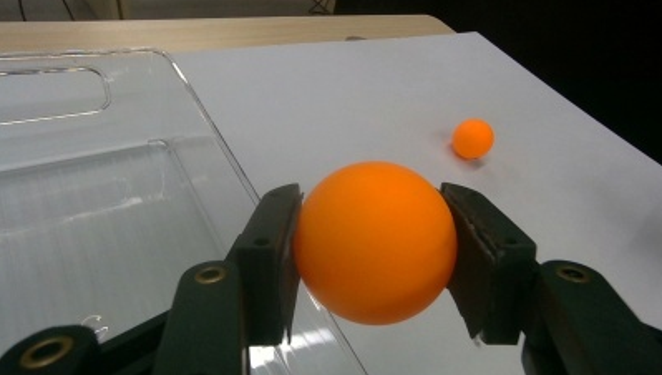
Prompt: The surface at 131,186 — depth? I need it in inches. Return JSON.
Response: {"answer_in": 10}

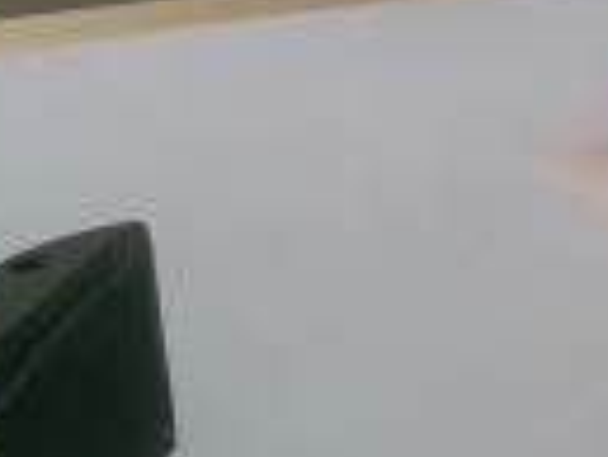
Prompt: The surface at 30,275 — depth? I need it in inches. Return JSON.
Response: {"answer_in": 3}

